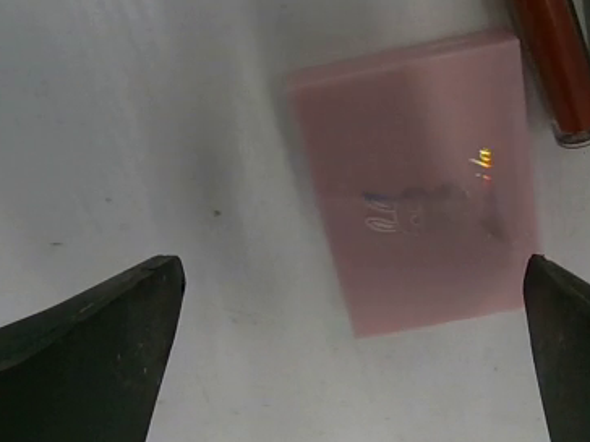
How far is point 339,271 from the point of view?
164 mm

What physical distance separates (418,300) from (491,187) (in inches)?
1.49

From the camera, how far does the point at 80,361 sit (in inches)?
4.10

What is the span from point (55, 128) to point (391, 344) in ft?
0.35

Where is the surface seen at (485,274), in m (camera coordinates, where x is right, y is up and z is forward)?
(0.050, -0.014, 0.162)

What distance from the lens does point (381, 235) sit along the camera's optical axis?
0.16 metres

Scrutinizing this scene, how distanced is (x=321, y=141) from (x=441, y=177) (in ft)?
0.10

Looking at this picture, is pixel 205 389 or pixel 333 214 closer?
pixel 333 214

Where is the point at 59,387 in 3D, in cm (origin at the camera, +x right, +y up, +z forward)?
(-3.4, -2.4, 9.8)

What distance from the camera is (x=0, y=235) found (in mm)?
175

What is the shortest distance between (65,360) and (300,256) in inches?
3.21

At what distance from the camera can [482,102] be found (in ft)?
0.45

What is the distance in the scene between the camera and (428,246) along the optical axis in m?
0.16

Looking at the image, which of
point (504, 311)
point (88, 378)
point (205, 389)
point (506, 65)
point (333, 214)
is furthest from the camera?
point (205, 389)

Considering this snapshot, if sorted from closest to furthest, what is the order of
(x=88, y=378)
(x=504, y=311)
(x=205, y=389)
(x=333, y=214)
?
(x=88, y=378) → (x=333, y=214) → (x=504, y=311) → (x=205, y=389)

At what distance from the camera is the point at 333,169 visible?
0.15 meters

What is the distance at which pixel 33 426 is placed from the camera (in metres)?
0.09

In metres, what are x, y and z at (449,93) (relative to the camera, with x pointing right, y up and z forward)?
(0.034, 0.028, 0.136)

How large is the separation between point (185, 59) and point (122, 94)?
0.02 meters

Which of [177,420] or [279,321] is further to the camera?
[177,420]

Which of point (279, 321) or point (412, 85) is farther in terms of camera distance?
point (279, 321)

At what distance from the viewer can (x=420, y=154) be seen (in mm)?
144

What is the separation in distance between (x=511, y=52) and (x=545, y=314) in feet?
0.18
